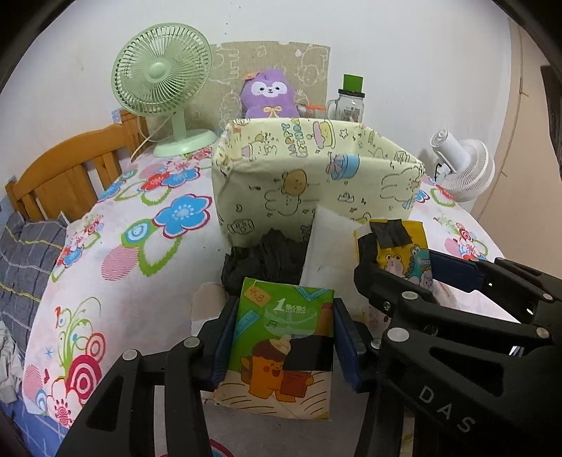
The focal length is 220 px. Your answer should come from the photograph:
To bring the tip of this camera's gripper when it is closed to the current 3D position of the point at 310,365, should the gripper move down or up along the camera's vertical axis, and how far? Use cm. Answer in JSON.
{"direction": "down", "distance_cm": 2.1}

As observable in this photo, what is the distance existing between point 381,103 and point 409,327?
2.542ft

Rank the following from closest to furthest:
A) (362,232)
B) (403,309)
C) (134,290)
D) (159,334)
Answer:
(403,309) < (362,232) < (159,334) < (134,290)

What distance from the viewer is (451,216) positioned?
0.934 ft

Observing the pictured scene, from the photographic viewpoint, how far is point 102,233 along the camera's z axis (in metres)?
0.23

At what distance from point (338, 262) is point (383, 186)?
0.08m

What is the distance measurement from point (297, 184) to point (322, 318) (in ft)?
0.34

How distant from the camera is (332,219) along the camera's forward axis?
0.575ft

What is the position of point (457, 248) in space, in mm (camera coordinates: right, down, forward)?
(240, 3, 227)

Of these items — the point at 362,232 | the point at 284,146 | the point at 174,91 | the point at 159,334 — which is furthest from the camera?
the point at 174,91

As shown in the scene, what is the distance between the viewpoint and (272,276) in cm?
16.2

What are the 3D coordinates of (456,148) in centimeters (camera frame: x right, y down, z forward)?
(60.9, -34.1, 51.8)

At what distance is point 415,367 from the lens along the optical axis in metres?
0.04

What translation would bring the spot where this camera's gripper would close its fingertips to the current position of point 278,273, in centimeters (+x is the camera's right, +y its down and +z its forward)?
(-0.3, -1.4, 3.2)

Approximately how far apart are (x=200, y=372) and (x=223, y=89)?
0.67 metres

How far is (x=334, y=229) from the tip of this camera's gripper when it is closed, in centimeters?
7.4

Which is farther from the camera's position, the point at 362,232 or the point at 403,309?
the point at 362,232

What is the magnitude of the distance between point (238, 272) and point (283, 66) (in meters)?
0.62

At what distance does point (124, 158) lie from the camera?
1.752 feet

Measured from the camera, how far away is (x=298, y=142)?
0.28m

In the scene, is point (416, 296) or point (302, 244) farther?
point (302, 244)

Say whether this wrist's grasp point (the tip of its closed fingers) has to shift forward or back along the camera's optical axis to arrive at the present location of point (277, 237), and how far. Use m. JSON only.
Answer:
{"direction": "forward", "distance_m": 0.046}

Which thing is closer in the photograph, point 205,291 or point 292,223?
point 205,291

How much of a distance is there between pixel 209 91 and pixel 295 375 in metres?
0.68

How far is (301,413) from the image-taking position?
79mm

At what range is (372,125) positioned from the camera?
24.64 inches

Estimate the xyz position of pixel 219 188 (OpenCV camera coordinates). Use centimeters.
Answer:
(-4.9, -4.4, 15.6)
